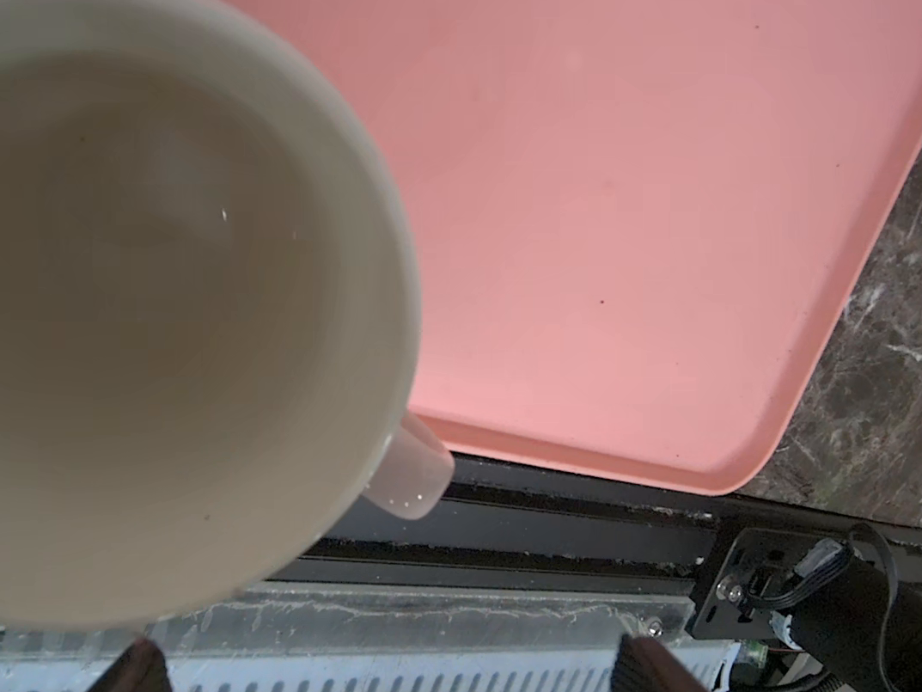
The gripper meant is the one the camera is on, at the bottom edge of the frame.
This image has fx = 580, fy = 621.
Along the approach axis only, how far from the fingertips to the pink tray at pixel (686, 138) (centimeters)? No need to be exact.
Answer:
17
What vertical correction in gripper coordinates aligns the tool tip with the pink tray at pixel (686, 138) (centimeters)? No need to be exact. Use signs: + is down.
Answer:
-5
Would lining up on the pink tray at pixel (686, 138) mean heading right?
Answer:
yes
